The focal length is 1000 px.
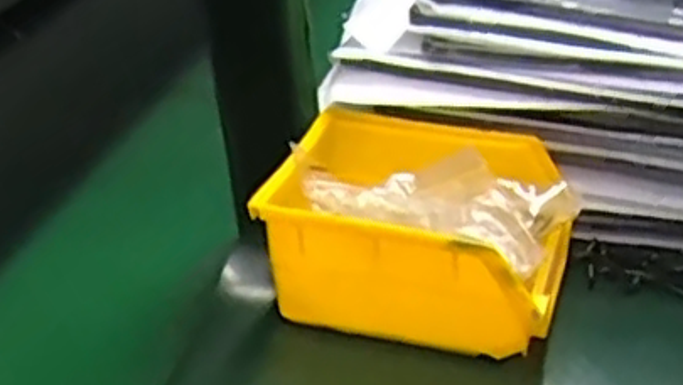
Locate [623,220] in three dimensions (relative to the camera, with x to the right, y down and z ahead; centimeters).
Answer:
(15.5, 1.5, 54.5)

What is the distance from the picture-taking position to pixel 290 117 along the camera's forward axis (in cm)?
49.7

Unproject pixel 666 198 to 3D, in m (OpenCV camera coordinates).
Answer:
(0.175, 0.003, 0.530)

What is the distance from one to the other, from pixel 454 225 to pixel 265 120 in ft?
0.349

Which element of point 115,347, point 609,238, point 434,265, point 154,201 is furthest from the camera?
point 154,201

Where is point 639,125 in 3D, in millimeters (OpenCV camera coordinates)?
(156, -35, 516)

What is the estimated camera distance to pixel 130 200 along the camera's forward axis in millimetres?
626

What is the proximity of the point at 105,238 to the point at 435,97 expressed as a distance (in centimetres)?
21.1

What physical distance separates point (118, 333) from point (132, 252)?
76 mm

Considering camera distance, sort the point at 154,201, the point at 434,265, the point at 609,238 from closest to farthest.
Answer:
the point at 434,265, the point at 609,238, the point at 154,201

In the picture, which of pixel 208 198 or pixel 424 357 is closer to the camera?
pixel 424 357

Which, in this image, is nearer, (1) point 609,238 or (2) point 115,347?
(2) point 115,347

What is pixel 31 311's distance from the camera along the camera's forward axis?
1.773 feet

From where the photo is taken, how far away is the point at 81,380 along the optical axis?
483 millimetres

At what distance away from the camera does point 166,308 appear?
523mm

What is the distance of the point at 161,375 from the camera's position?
0.471 meters

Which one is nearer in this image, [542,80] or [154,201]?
[542,80]

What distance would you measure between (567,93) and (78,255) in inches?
11.33

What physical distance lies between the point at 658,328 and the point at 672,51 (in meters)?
0.141

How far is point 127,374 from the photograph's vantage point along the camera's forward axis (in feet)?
1.574

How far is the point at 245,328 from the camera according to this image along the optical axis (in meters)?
0.492

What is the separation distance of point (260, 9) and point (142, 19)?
41.2 cm

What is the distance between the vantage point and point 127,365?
19.15 inches
